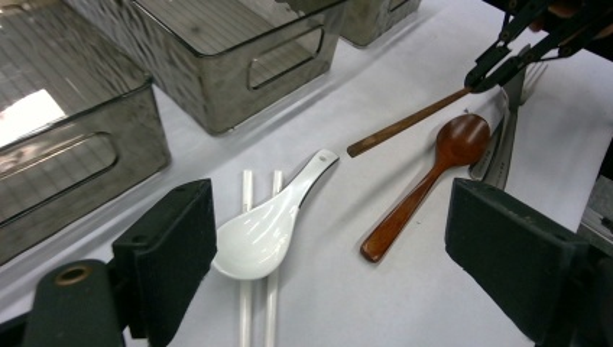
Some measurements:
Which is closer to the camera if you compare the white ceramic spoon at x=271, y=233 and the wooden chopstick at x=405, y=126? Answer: white ceramic spoon
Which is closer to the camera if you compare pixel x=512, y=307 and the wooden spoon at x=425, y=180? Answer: pixel x=512, y=307
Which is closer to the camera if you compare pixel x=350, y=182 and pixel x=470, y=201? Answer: pixel x=470, y=201
